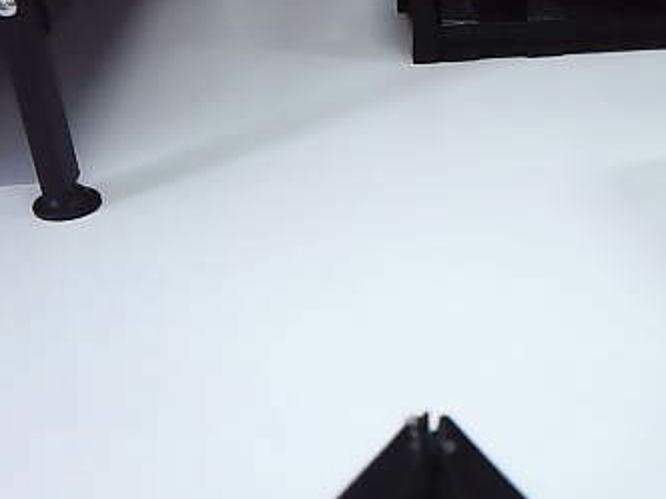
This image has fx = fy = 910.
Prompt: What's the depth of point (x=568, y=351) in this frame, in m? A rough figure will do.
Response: approximately 0.31 m

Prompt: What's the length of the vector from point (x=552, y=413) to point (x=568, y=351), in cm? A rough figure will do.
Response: approximately 3 cm

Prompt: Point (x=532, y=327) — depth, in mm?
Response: approximately 322 mm

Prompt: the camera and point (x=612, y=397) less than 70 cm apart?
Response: yes

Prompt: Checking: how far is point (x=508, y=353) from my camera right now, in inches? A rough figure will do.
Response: approximately 12 in

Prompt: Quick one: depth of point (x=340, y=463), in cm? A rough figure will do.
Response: approximately 27 cm

